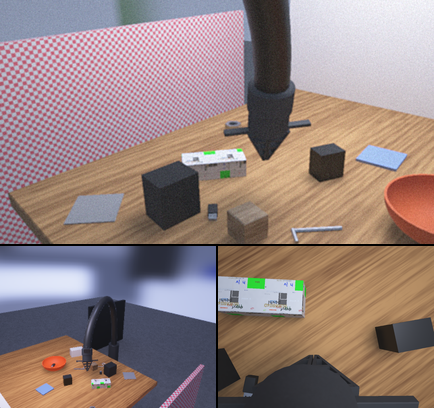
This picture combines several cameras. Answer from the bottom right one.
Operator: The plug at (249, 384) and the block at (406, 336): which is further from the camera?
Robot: The plug
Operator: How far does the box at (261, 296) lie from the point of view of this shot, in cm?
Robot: 16.7 centimeters
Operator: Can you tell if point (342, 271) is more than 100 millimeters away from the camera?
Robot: Yes
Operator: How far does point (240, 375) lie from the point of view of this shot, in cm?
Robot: 19.1 centimeters
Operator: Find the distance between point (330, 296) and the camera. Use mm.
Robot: 204 millimeters
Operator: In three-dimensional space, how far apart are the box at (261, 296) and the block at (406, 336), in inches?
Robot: 7.2 inches
